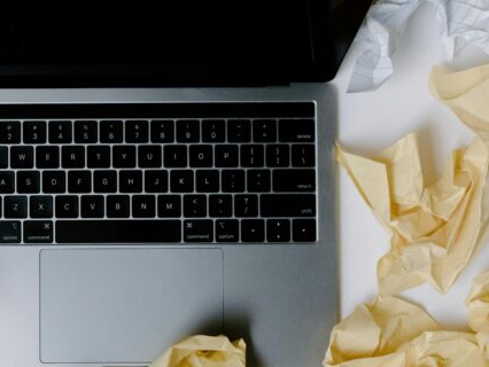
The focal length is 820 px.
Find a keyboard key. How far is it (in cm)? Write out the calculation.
Location: (118, 231)
Opposite edges: (56, 232), (180, 231)
Size in pixels = √((180 − 56)² + (232 − 231)²) = 124 px
Physical size ≈ 9.2 cm
Distance from the camera = focal length × physical size ÷ size in pixels = 820 × 9.2 ÷ 124 = 60.8 cm
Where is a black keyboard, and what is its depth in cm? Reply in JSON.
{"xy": [130, 172], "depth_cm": 60.4}
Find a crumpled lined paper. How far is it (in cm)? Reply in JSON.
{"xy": [432, 207], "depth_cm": 58.9}
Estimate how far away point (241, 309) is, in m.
0.61
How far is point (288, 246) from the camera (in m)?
0.60
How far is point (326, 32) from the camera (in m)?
0.55
